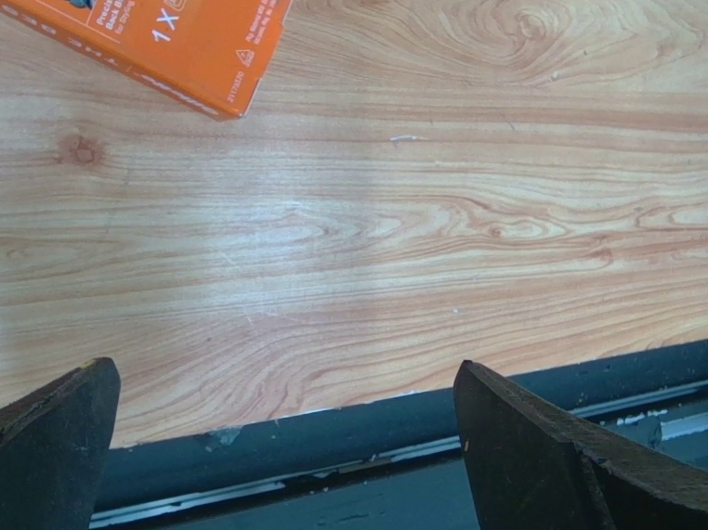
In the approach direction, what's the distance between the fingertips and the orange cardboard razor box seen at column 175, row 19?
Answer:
109 mm.
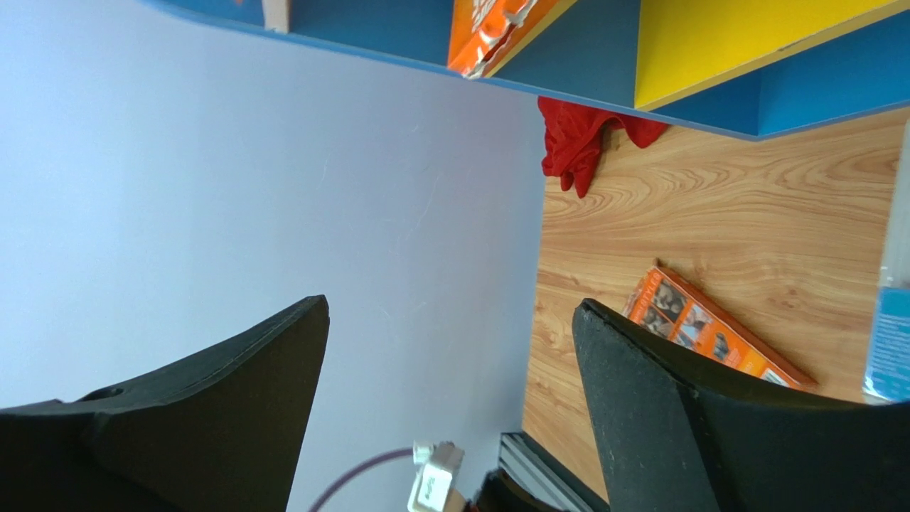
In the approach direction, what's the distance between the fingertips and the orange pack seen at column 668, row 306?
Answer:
167 mm.
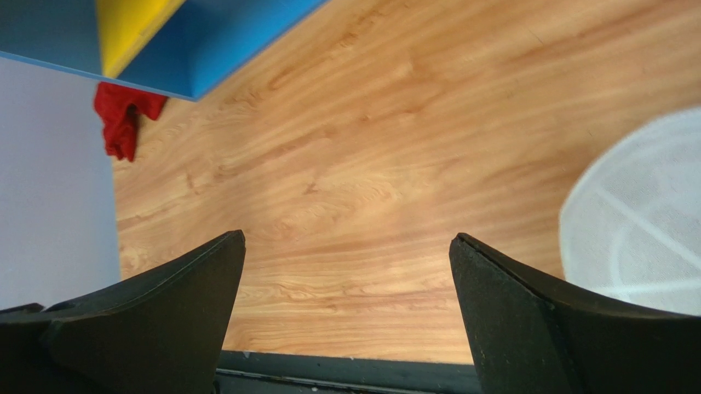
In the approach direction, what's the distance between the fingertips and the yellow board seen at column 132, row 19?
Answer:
356 mm.
